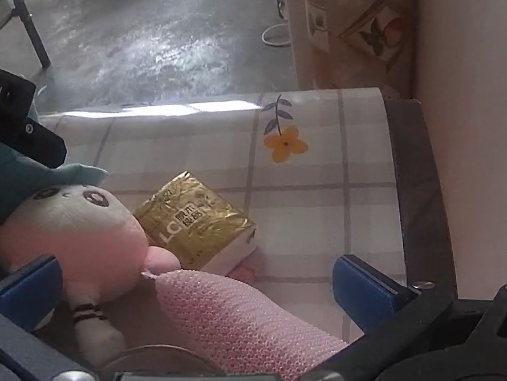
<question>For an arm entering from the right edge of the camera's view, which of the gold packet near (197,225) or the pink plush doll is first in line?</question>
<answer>the gold packet</answer>
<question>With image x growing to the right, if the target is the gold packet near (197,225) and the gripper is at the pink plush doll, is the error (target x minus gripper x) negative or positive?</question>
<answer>positive</answer>
